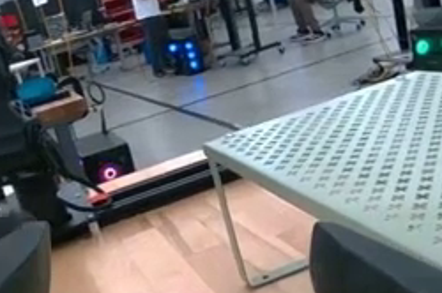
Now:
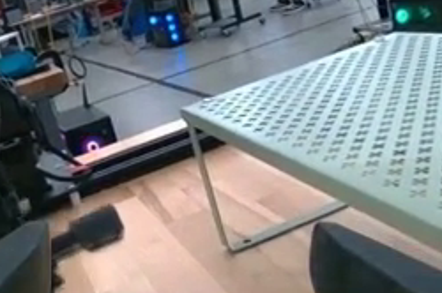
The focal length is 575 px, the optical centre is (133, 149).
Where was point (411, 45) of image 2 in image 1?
[432, 84]
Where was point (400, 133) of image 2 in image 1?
[422, 176]
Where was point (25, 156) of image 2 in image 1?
[47, 185]
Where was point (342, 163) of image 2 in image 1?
[364, 205]
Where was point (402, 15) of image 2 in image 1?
[422, 46]
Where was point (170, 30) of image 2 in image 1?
[189, 58]
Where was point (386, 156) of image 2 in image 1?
[408, 199]
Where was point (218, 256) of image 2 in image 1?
[237, 291]
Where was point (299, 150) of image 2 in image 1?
[321, 191]
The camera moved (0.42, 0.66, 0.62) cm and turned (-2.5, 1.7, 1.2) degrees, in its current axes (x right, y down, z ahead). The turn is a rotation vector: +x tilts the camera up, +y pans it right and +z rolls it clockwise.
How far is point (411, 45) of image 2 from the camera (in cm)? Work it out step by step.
Same point in image 1: (432, 84)
Lens distortion: small
Corrected for the turn = (432, 84) rotated by (2.5, -1.7, -1.2) degrees = (411, 54)
Shift in y = 54 - 45 = 9 px, too small to triangulate
Depth by eye ~ 46.2 cm
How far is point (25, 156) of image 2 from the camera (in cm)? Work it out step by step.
Same point in image 1: (47, 185)
Lens distortion: small
Corrected for the turn = (47, 185) rotated by (2.5, -1.7, -1.2) degrees = (30, 162)
Shift in y = 162 - 156 = 6 px, too small to triangulate
Depth by eye ~ 71.2 cm
